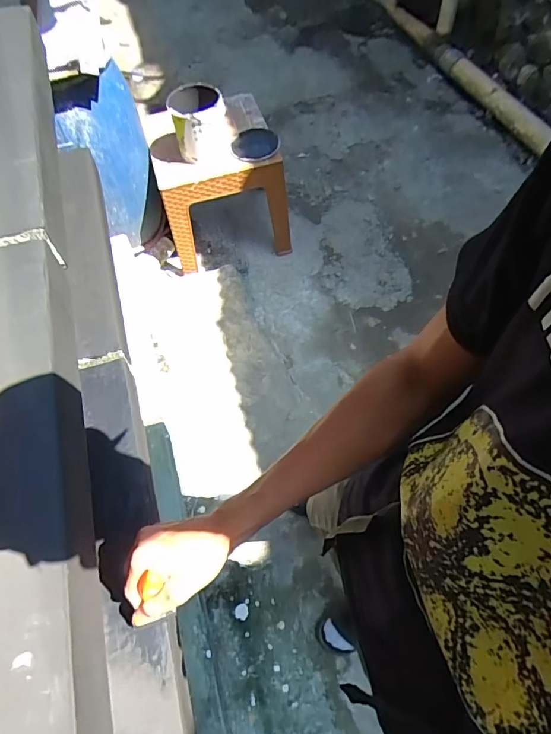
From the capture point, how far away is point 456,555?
27.7cm

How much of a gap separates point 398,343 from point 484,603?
151.7 centimetres

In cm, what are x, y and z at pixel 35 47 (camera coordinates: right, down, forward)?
(-41.7, -55.5, 75.4)

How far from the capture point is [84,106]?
1.257 meters

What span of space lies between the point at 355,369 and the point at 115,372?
43.41 inches

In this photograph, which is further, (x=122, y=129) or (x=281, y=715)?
(x=122, y=129)

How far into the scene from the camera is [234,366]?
5.454 feet

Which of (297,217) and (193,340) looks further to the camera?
(297,217)

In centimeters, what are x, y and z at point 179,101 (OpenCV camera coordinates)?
(-31.7, -87.9, 143.6)

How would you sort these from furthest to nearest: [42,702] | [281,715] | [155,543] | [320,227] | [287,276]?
[320,227]
[287,276]
[281,715]
[155,543]
[42,702]

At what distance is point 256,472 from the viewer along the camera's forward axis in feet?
4.964

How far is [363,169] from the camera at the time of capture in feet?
7.921

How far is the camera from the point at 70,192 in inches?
32.32

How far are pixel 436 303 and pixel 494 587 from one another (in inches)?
68.72

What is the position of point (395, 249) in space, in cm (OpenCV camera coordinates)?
(56.5, -55.7, 205.1)

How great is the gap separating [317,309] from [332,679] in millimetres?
1270

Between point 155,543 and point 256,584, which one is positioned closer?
point 155,543

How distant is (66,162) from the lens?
0.811m

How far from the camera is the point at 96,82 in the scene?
1.229 m

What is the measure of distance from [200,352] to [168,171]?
0.649 meters

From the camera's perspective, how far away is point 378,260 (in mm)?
2004

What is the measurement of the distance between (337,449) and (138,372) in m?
1.185

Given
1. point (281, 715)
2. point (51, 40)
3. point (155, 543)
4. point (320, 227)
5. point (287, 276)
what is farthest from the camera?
point (320, 227)
